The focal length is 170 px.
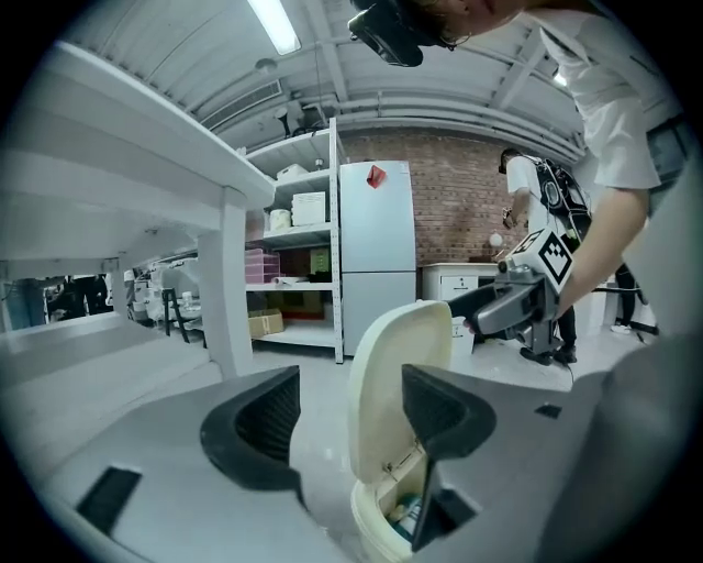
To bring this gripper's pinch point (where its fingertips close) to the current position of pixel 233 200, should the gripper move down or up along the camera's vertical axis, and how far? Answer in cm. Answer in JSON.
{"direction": "up", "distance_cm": 14.2}

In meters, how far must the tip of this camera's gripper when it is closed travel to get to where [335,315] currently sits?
1.076

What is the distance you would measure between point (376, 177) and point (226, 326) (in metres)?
1.297

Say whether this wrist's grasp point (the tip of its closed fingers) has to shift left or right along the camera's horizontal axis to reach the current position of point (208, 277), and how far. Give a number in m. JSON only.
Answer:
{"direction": "left", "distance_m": 0.162}

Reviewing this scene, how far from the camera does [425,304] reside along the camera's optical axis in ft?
0.573

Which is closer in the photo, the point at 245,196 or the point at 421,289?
the point at 245,196

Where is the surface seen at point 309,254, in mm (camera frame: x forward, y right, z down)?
(1826, -451, -327)

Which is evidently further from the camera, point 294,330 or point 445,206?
point 445,206

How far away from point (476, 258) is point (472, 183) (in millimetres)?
938

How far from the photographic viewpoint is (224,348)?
0.154m

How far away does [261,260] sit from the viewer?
1.259 meters

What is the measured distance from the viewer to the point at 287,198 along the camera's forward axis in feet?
4.732

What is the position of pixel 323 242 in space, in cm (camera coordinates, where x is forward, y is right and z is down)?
(163.8, -25.9, -41.6)

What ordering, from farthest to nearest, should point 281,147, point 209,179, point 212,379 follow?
point 281,147
point 212,379
point 209,179

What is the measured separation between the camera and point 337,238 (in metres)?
1.124

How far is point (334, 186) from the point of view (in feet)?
3.607

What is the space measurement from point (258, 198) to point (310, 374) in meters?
1.151

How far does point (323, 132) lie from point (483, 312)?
64.00 inches

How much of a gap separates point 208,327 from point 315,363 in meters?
1.188

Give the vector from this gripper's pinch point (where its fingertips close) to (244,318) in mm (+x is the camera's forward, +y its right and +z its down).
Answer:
(70, -136, -11)

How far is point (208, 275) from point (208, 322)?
55mm

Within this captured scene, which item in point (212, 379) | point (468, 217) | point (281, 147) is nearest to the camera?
point (212, 379)

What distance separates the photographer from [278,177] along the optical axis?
1.274 meters

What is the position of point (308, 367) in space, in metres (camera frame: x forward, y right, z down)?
(1.125, -0.302, 0.623)

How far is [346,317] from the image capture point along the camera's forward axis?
3.966ft

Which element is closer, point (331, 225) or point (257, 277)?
point (331, 225)

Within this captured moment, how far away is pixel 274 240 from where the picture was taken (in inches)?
53.50
